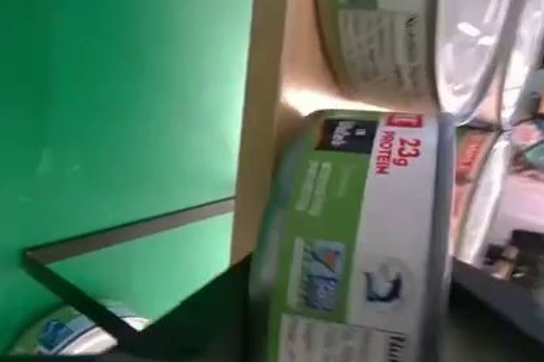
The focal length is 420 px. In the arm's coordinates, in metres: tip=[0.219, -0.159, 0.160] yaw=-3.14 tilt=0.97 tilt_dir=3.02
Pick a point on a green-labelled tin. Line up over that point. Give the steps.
Green-labelled tin: at (353, 266)
Where the gripper would land: (25, 136)
Error right in the picture ≈ -0.022 m (measured in the arm's xy plane; from this camera angle, the point appears right of the landing spot)
Error up in the picture ≈ 0.019 m (measured in the arm's xy plane; from this camera angle, the point appears below the landing spot)
Picture right, in the arm's axes = (cos(yaw), sin(yaw)) = (cos(-3.14), sin(-3.14)) = (-1.000, -0.002)
Picture up, in the arm's axes = (-sin(yaw), cos(yaw)) = (0.002, -1.000)
Move = error right · picture right + error up · picture up = -0.022 · (-1.000, -0.002) + 0.019 · (0.002, -1.000) = (0.022, -0.019) m
Target = tip + move = (0.219, -0.159) + (0.022, -0.019) = (0.241, -0.178) m
Distance to move = √(0.022² + (-0.019)²) = 0.029 m
Lined up before moving (within 0.02 m)? 0.029 ≥ 0.02, so no
